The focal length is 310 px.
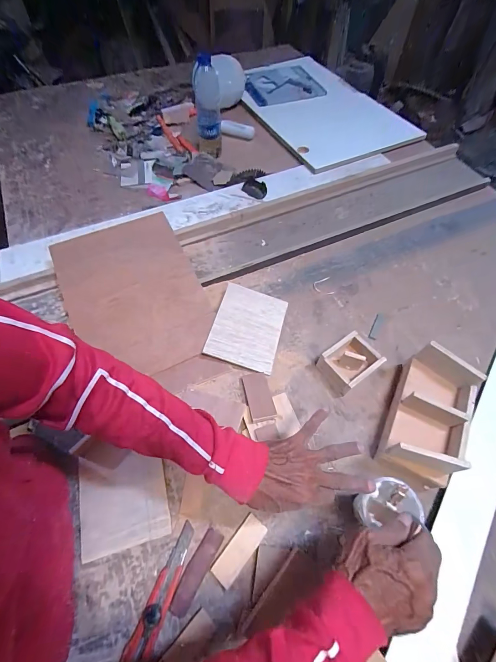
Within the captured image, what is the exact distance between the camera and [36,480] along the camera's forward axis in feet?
1.272

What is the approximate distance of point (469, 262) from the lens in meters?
0.688

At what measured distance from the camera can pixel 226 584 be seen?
0.410 metres

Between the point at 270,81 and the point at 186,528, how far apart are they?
1.309 m

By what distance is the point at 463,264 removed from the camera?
2.260 feet

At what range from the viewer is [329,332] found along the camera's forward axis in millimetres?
609

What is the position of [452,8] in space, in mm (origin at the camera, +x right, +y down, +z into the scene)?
(1105, -1738, 1642)

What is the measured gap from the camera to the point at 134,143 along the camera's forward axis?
90.0 cm

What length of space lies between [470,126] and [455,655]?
109.63 inches

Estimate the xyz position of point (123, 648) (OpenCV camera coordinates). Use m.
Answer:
(-0.154, 0.391, 0.380)

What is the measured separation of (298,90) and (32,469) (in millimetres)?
1269

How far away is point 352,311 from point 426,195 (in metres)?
0.410

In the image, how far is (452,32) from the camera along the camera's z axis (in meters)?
1.772

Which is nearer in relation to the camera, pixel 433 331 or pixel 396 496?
pixel 396 496

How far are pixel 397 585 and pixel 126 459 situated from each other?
389mm

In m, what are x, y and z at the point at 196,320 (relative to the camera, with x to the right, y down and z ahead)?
(-0.099, -0.022, 0.589)

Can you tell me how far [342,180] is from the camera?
31.62 inches

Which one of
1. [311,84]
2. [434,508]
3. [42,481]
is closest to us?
[42,481]

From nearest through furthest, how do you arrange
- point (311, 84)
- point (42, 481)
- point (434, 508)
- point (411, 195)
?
1. point (42, 481)
2. point (434, 508)
3. point (411, 195)
4. point (311, 84)

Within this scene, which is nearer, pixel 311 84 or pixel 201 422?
pixel 201 422

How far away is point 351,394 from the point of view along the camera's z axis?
0.538m

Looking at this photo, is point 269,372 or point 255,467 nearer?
point 255,467

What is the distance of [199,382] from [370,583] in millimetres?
367
